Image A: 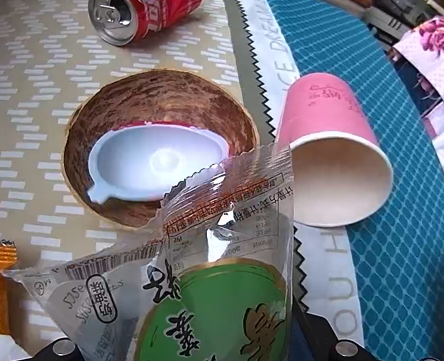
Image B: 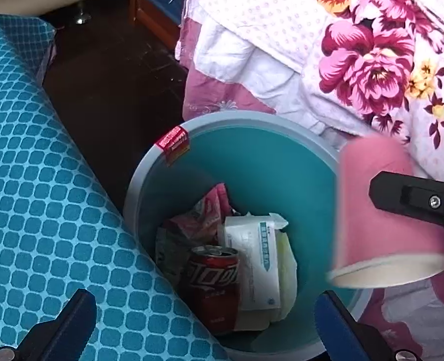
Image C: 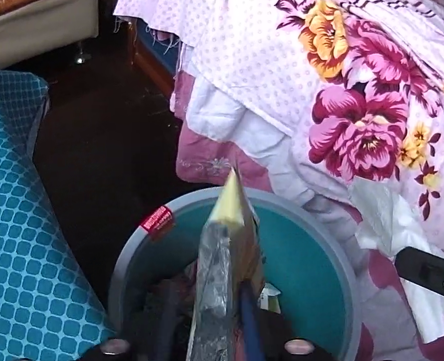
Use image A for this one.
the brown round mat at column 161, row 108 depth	17.2 cm
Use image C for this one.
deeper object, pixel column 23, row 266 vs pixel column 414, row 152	pixel column 414, row 152
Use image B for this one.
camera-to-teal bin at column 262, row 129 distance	30.9 cm
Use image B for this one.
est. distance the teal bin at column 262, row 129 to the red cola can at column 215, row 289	17.3 cm
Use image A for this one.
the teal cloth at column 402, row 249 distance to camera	20.5 cm
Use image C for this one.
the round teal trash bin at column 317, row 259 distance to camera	30.9 cm
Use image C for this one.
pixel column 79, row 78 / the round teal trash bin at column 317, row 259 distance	106.1 cm
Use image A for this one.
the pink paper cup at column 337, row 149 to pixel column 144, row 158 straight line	9.7 cm
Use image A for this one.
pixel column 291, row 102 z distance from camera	18.5 cm
